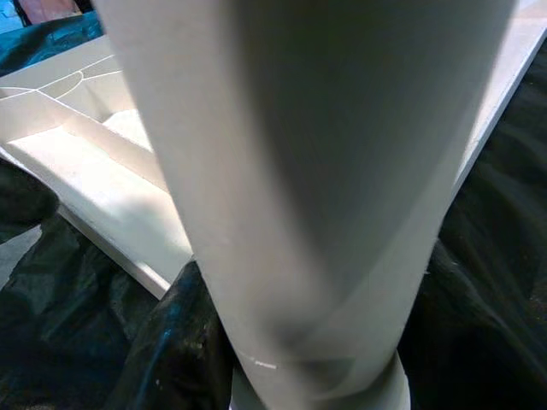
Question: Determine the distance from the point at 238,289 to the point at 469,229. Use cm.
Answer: ~15.4cm

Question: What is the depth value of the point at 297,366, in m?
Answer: ~0.058m

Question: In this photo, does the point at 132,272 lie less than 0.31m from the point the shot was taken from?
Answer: yes

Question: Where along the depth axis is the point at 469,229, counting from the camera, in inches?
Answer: ~6.7in

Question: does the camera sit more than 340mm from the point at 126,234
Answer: no

